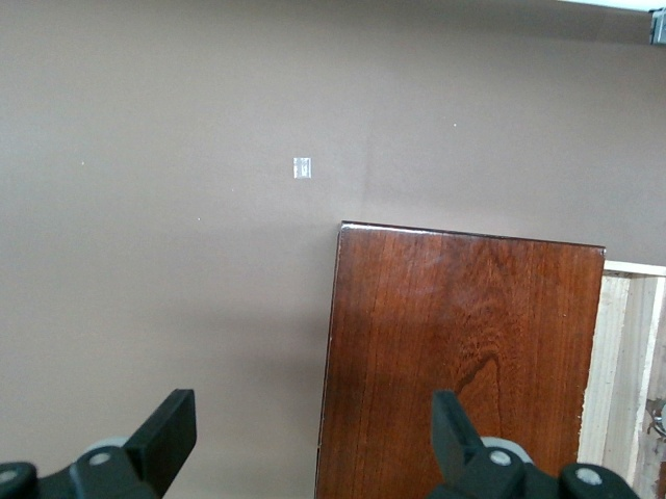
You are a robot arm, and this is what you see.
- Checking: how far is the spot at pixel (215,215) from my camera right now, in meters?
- 0.584 m
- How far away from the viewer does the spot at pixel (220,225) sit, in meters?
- 0.584 m
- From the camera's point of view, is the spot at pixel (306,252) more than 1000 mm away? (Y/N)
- N
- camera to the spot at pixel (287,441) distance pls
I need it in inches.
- 23.8 in
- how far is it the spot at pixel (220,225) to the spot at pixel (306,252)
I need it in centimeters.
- 13.1 cm
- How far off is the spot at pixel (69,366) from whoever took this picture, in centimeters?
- 59.5 cm
